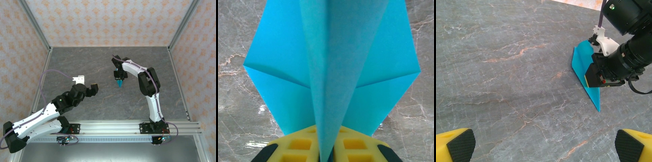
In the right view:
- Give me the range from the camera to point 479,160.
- 23.6 cm
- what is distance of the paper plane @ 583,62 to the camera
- 38.8 cm
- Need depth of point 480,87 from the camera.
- 29.9 cm
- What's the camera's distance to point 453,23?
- 36.4 cm
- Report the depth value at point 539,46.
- 41.1 cm
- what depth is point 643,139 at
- 7.4 cm
